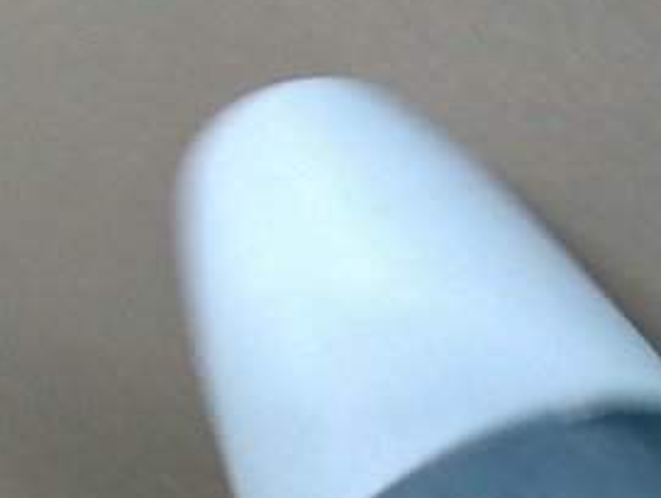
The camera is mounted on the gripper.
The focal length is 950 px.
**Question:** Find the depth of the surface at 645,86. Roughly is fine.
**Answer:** 21cm

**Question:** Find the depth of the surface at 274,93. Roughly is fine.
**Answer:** 24cm

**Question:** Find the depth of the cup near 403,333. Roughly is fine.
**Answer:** 15cm

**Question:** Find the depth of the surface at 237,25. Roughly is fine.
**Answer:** 26cm

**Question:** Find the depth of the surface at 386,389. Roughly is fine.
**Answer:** 15cm

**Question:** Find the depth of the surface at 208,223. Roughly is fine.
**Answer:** 21cm

